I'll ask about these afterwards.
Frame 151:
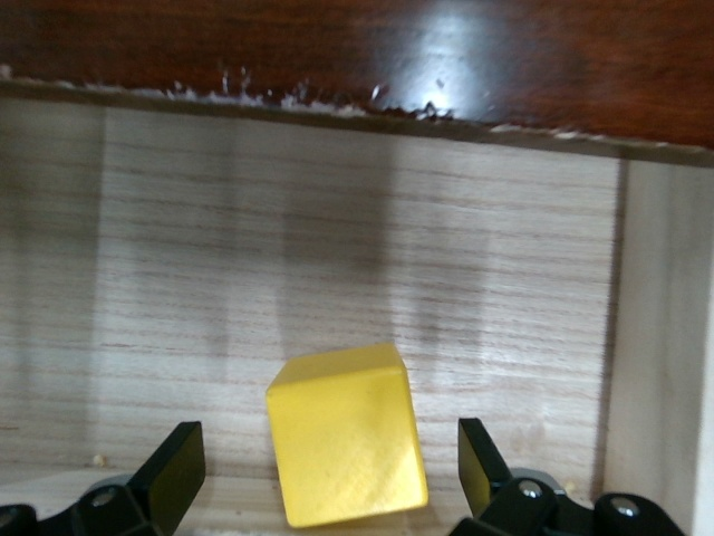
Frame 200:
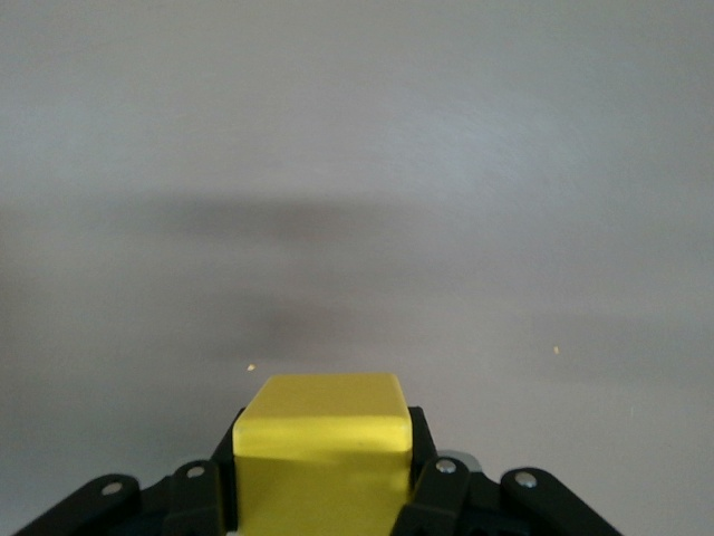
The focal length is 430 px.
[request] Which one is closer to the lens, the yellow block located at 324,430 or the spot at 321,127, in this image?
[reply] The yellow block located at 324,430
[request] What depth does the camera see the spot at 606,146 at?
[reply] Approx. 294 millimeters
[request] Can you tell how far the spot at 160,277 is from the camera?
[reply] Approx. 334 millimeters
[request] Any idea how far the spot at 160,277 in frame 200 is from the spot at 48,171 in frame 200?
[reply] Approx. 114 millimeters
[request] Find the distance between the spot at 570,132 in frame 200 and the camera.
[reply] Approx. 293 millimeters
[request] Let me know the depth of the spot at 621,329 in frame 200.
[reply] Approx. 319 millimeters
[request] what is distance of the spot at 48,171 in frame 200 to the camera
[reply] Approx. 323 millimeters
